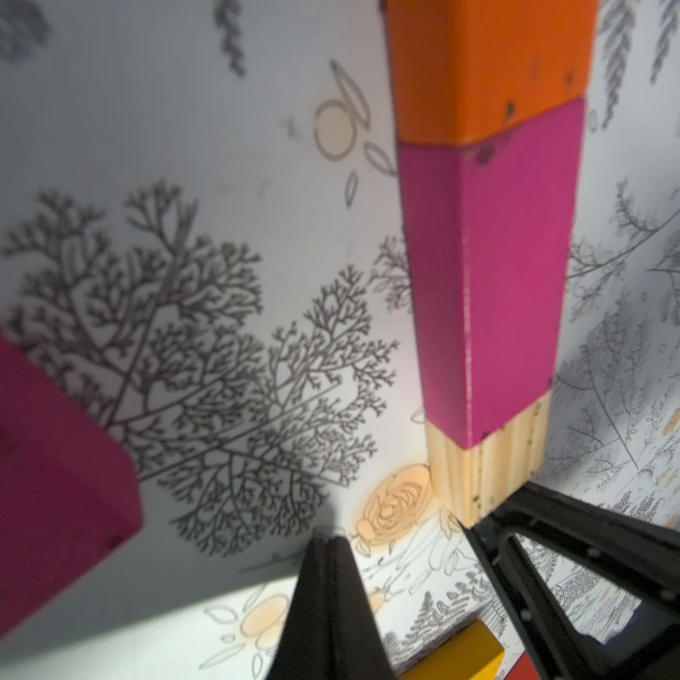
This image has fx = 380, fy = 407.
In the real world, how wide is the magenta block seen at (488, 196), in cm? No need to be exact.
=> Around 3 cm.
